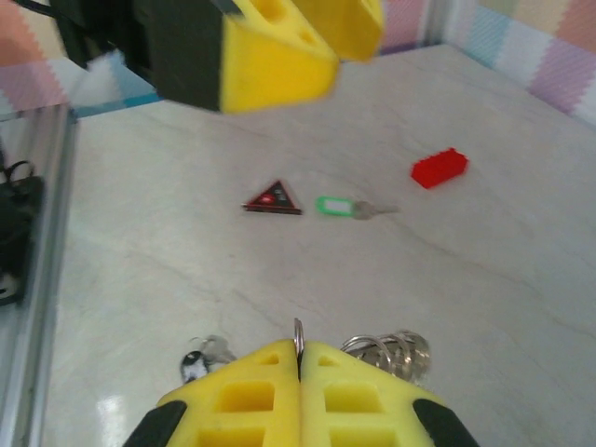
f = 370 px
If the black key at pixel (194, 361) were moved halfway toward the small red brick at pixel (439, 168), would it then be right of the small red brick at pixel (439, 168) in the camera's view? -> no
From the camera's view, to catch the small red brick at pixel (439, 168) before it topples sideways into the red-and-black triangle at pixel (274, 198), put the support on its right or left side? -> left
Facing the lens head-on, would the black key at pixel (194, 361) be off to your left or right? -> right
